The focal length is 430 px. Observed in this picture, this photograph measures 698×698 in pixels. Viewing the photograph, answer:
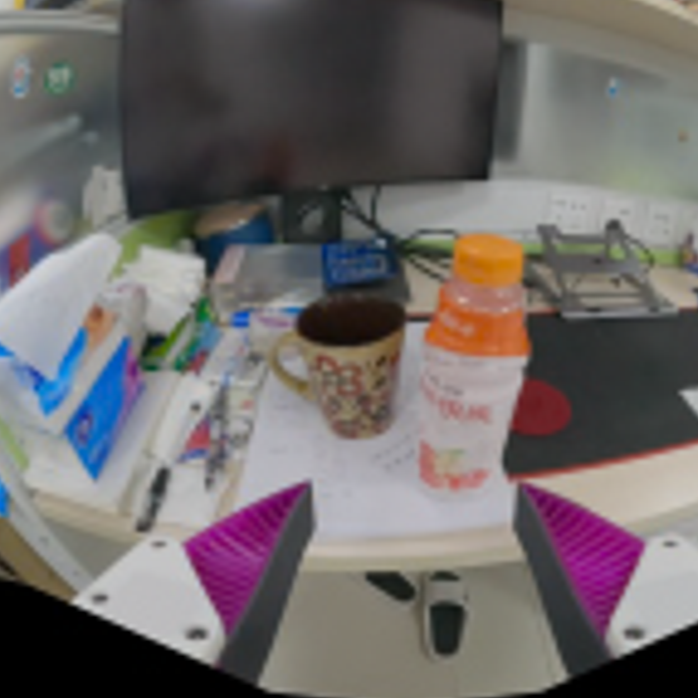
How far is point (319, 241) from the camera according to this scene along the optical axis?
0.687m

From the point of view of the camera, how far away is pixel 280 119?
0.497m

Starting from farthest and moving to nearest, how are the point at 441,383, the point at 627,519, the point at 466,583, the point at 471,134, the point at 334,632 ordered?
the point at 466,583, the point at 334,632, the point at 471,134, the point at 627,519, the point at 441,383

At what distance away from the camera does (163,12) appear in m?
0.358

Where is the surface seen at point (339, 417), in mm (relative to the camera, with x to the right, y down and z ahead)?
(-9, 57, 355)

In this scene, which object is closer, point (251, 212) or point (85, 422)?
point (85, 422)

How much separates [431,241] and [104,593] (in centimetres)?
73.3

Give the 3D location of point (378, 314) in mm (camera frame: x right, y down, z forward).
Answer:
(25, -30, 373)

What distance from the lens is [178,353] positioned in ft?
1.567

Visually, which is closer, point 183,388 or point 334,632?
point 183,388

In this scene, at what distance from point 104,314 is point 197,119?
0.289m

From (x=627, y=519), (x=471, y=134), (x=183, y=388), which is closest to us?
(x=627, y=519)

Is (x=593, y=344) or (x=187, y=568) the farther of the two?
(x=593, y=344)

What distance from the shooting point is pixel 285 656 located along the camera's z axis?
0.929 meters

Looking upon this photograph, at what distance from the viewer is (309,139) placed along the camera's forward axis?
1.718 feet

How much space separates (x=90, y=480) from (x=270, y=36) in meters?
0.531

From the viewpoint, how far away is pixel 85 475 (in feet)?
1.010

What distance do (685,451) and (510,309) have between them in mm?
300

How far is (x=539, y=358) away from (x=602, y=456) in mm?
164

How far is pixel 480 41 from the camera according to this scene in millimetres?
495

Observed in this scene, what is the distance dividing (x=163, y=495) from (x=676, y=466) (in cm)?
46.5

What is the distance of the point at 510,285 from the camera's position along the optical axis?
212 millimetres

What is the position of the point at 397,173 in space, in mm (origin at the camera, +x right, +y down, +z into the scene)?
(67, -258, 589)
